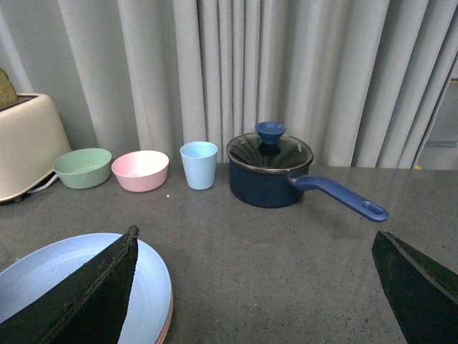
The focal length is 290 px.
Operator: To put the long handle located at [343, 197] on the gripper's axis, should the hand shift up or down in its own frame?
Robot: down
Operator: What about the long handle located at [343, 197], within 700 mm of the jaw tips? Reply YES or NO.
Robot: YES
